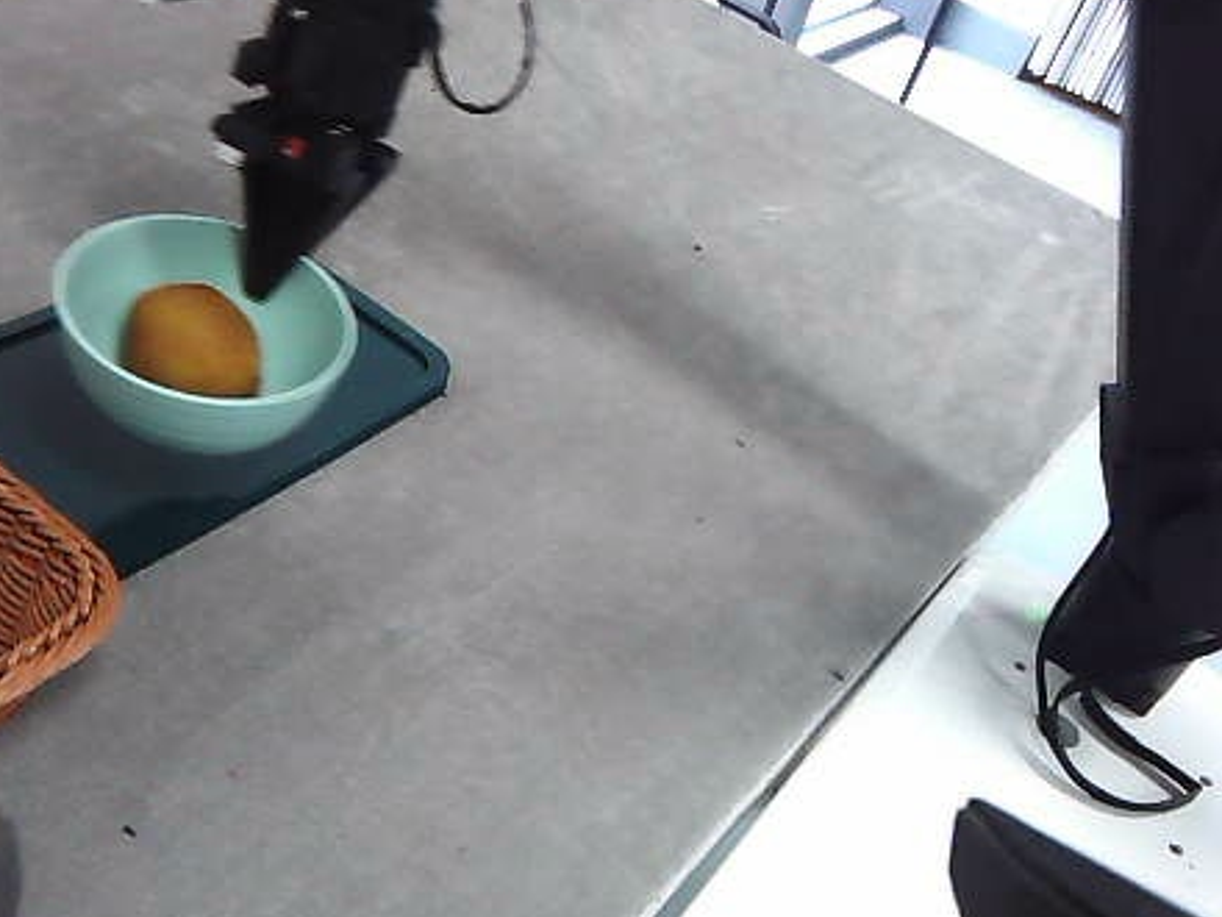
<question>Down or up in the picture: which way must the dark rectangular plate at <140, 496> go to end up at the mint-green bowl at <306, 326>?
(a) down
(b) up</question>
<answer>b</answer>
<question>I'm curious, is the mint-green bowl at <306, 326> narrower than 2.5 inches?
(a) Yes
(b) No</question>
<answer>b</answer>
